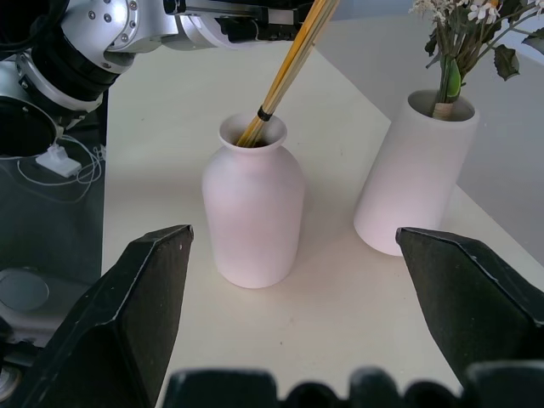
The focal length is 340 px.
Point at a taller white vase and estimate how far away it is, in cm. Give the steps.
Position in the image: (416, 169)
Opposite edges: (376, 157), (453, 187)
Size in pixels = √((453 − 376)² + (187 − 157)²) = 83 px
True size ≈ 6.9 cm
Depth = focal length × true size / size in pixels = 340 × 6.9 / 83 = 28.3 cm
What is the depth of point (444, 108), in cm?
26.4
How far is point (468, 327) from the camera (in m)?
0.070
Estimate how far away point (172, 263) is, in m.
0.085
